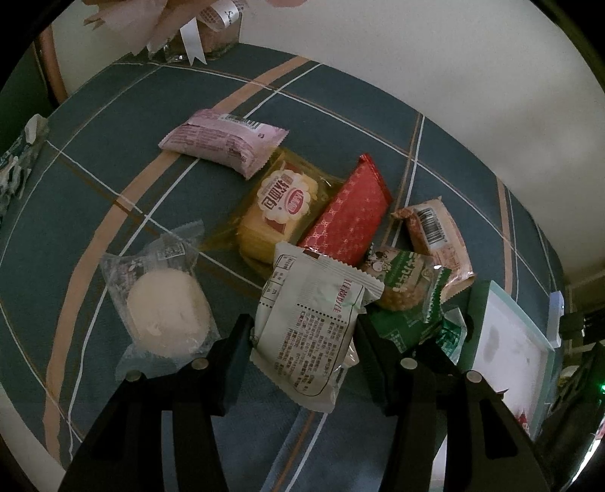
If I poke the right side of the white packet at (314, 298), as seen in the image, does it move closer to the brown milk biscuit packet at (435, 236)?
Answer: No
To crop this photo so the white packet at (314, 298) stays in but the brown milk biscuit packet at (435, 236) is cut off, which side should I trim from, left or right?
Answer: Right
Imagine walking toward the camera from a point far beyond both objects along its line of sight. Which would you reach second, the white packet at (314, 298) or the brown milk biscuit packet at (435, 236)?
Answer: The white packet
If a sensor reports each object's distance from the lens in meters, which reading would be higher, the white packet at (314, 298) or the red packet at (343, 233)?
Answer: The red packet
